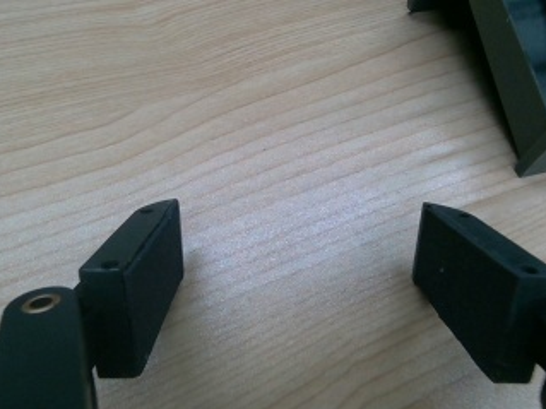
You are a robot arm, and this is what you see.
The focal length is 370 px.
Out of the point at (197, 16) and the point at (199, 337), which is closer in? The point at (199, 337)
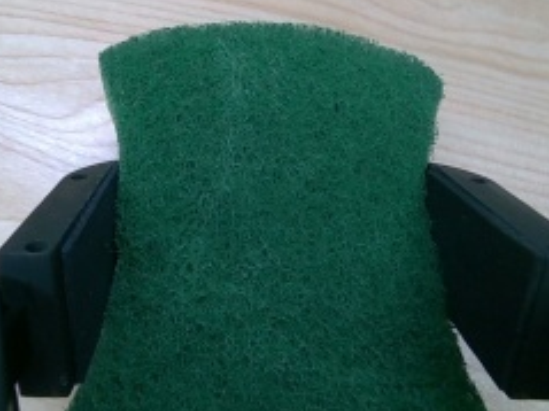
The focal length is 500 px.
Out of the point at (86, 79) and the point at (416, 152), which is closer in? The point at (416, 152)
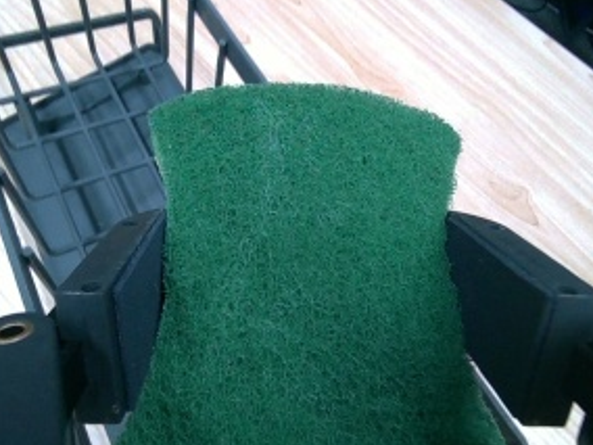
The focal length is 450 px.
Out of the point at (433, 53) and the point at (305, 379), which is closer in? The point at (305, 379)
